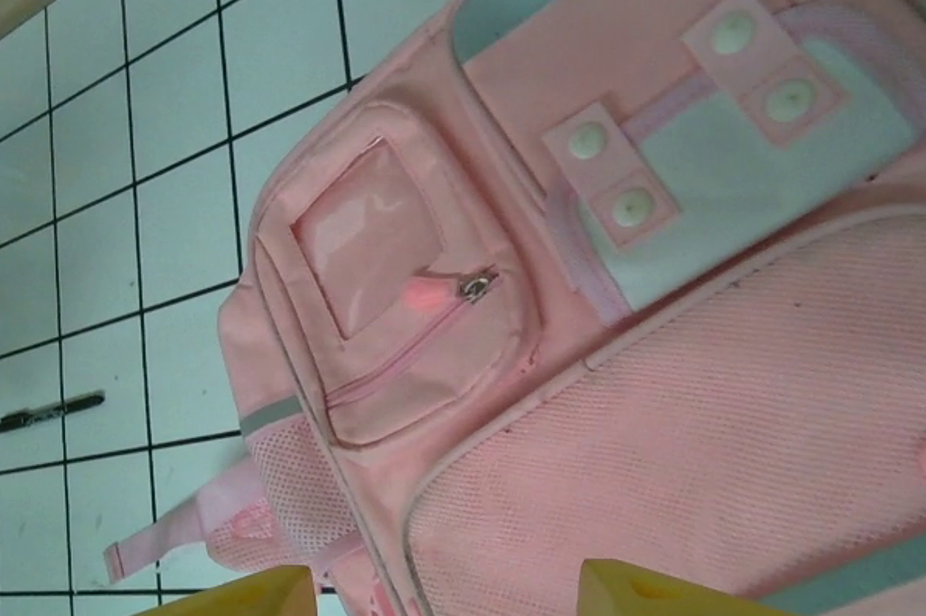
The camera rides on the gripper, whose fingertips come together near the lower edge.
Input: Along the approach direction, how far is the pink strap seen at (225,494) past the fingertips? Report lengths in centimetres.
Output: ~21.8 centimetres
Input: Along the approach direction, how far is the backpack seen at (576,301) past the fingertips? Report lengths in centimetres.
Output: ~15.1 centimetres
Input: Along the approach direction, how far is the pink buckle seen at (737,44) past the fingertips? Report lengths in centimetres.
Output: ~16.9 centimetres
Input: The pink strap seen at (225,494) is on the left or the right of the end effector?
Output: left
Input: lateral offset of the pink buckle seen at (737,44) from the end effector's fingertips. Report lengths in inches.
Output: 4.1 inches right
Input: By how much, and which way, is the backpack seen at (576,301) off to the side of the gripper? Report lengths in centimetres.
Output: 5.3 centimetres right
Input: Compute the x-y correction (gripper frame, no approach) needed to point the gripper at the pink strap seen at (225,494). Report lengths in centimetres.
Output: 12.3 centimetres left, 15.3 centimetres down
